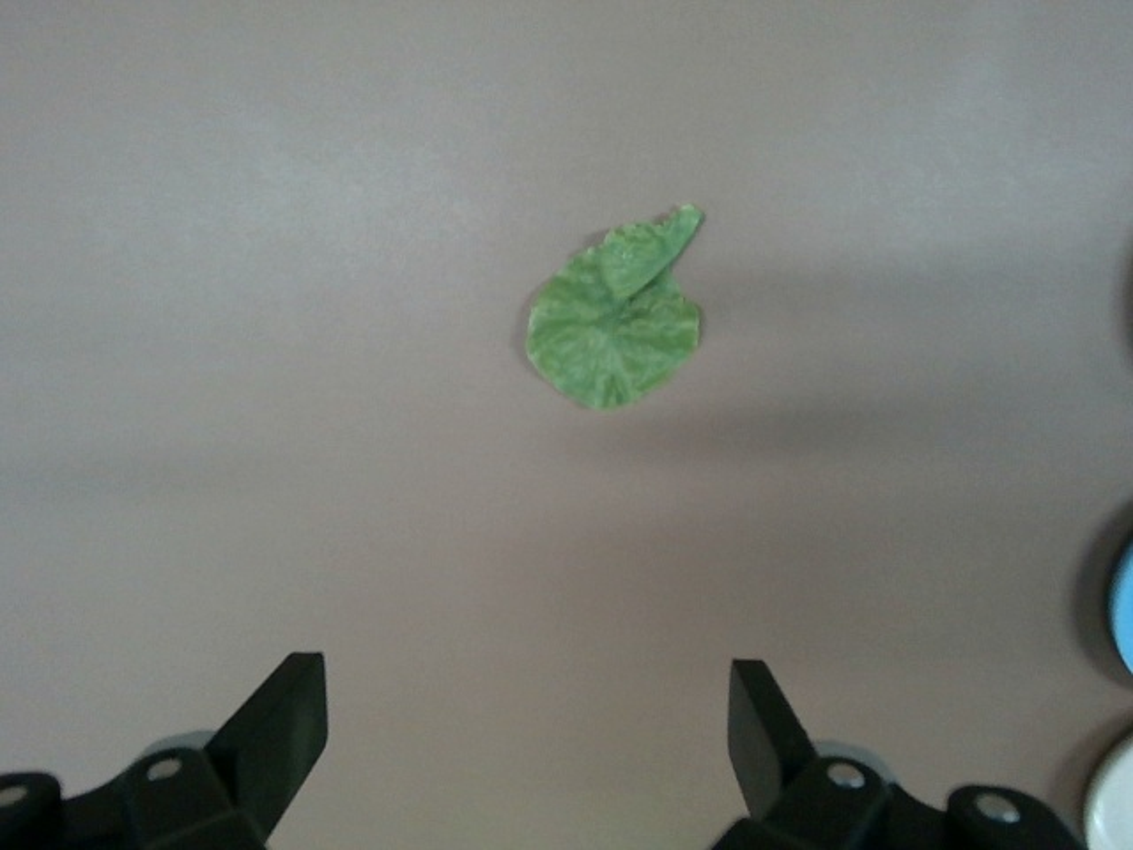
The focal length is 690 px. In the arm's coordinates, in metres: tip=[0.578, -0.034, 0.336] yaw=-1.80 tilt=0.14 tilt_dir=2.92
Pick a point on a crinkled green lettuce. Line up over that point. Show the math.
Crinkled green lettuce: pixel (611, 326)
Where the gripper would land: (556, 414)
Gap right in the picture ≈ 0.038 m
Gap up in the picture ≈ 0.061 m
Picture right, in the arm's axes = (cos(yaw), sin(yaw)) = (cos(-1.80), sin(-1.80)) = (-0.227, -0.974)
Picture up, in the arm's axes = (-sin(yaw), cos(yaw)) = (0.974, -0.227)
Move = gap right × picture right + gap up × picture up = 0.038 × (-0.227, -0.974) + 0.061 × (0.974, -0.227) = (0.051, -0.051) m
Goal = tip + move = (0.578, -0.034) + (0.051, -0.051) = (0.629, -0.085) m
Distance to move = √(0.051² + (-0.051)²) = 0.072 m
Lined up before the move (within 0.02 m)? 0.072 ≥ 0.02, so no
